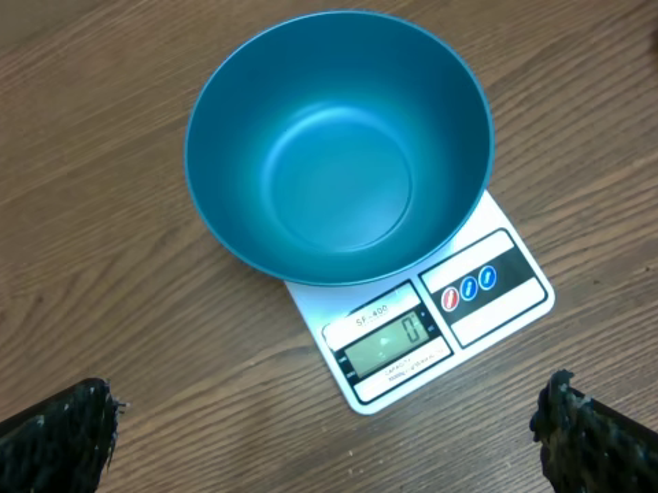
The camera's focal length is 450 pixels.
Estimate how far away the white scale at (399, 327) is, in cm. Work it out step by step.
Real size ≈ 15.1 cm
Edges: (321, 352), (523, 245)
Size in the image = √((523 - 321)² + (352 - 245)²) = 229 px
Depth = focal length × real size / size in the image = 450 × 15.1 / 229 = 29.7 cm
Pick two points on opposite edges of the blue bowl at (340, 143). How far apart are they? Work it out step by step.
Real size ≈ 16.4 cm
Edges: (185, 148), (492, 148)
Size in the image = 492 - 185 = 307 px
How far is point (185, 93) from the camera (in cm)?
38.4
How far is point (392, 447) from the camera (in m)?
0.283
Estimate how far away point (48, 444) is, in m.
0.075
